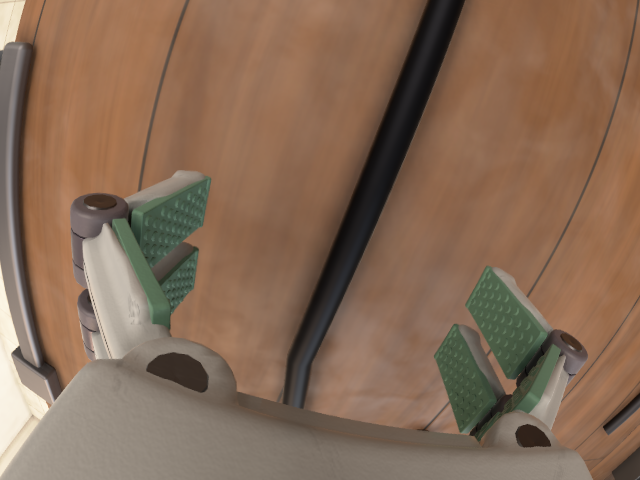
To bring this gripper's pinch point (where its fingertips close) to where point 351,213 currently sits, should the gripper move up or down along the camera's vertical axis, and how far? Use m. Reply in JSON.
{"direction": "up", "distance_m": 0.028}

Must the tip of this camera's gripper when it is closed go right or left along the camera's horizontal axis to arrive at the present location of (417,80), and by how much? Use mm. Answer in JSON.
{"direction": "right", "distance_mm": 38}

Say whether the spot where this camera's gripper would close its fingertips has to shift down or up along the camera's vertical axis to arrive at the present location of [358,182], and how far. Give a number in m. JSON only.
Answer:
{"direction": "up", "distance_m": 0.044}

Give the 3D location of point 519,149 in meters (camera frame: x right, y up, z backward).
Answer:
(0.111, 0.051, -0.155)

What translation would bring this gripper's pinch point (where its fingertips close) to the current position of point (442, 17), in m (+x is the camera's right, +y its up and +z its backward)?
(0.050, 0.117, 0.009)

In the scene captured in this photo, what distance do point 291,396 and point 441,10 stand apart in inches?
9.67

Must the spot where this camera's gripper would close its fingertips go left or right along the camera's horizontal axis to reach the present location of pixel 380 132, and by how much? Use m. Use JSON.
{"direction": "right", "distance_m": 0.022}

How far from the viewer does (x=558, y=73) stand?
135 mm

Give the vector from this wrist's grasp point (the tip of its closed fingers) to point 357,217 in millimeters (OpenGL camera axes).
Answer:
(12, 26, -31)

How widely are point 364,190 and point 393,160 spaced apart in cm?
2.0

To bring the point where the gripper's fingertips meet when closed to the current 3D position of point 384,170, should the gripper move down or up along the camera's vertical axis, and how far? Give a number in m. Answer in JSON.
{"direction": "up", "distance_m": 0.048}

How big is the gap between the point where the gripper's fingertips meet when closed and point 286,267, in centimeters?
6.9

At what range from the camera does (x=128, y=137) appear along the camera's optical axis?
0.548ft

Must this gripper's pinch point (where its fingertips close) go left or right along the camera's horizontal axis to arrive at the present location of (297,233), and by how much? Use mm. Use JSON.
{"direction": "left", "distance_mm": 19}

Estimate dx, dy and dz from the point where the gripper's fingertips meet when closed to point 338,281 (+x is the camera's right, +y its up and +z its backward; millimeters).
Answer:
(3, -7, -45)

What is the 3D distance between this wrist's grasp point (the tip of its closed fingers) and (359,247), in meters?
0.041

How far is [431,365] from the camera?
21.4 cm

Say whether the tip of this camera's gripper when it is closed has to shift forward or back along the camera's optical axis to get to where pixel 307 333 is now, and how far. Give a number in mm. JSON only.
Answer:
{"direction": "forward", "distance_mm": 60}

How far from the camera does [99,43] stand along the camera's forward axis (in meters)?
0.145
